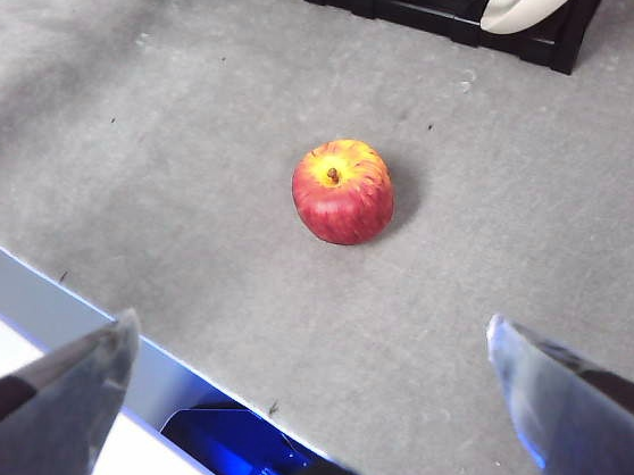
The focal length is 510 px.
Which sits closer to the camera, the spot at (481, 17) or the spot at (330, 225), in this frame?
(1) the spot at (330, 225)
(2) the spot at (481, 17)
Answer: 1
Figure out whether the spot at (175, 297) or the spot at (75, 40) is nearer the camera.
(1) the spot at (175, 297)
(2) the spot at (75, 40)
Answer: 1
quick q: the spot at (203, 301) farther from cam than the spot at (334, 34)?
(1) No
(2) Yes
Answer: 1
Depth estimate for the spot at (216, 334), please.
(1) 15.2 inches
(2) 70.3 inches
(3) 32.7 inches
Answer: 1
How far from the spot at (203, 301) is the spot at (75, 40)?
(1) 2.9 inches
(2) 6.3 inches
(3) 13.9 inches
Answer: 3
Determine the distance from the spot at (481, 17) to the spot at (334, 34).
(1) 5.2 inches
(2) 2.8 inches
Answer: 1
